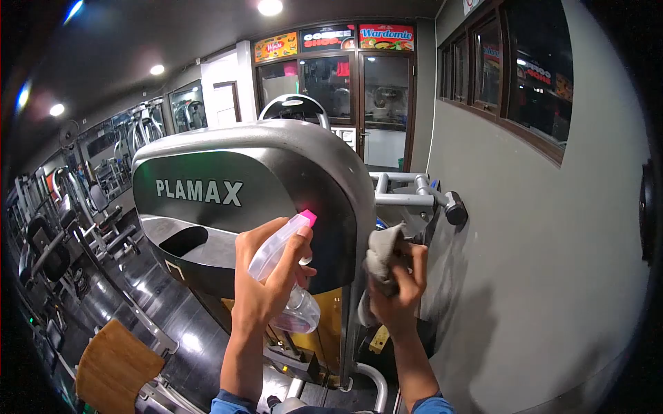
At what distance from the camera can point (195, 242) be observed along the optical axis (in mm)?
317

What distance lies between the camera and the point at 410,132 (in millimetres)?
2168

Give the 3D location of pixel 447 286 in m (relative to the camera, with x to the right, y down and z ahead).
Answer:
(0.621, 0.397, 0.958)

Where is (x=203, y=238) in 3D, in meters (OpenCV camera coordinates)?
(-0.229, 0.047, 0.329)

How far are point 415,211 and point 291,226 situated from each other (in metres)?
0.833

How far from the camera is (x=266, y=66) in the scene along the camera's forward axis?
2255 mm

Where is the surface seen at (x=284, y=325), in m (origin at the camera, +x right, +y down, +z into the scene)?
(-0.065, 0.156, 0.259)

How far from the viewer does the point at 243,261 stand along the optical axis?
18.3cm

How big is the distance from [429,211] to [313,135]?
0.795 m

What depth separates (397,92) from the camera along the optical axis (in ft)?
11.478

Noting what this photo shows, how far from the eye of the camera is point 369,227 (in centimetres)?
29.7

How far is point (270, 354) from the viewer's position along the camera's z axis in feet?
2.790

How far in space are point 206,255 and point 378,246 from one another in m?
0.259

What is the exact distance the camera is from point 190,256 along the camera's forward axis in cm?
28.9

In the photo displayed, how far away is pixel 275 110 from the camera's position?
1.539 m
